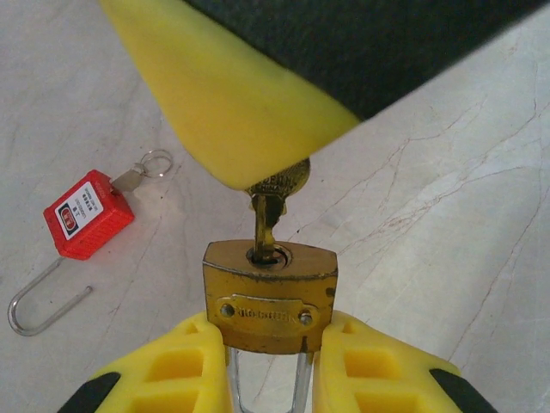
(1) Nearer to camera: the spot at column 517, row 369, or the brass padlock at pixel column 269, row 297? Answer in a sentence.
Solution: Of the spot at column 517, row 369 and the brass padlock at pixel column 269, row 297, nearest the camera position is the brass padlock at pixel column 269, row 297.
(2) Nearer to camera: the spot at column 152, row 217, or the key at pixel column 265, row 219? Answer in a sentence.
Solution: Of the spot at column 152, row 217 and the key at pixel column 265, row 219, nearest the camera position is the key at pixel column 265, row 219.
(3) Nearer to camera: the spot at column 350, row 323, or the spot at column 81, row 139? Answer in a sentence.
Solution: Of the spot at column 350, row 323 and the spot at column 81, row 139, nearest the camera position is the spot at column 350, row 323.
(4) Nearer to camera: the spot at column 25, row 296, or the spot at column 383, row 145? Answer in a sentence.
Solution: Of the spot at column 25, row 296 and the spot at column 383, row 145, nearest the camera position is the spot at column 383, row 145.
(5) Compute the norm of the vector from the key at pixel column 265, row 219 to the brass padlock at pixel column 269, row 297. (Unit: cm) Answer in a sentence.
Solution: As the crow flies, the key at pixel column 265, row 219 to the brass padlock at pixel column 269, row 297 is 1.7cm.
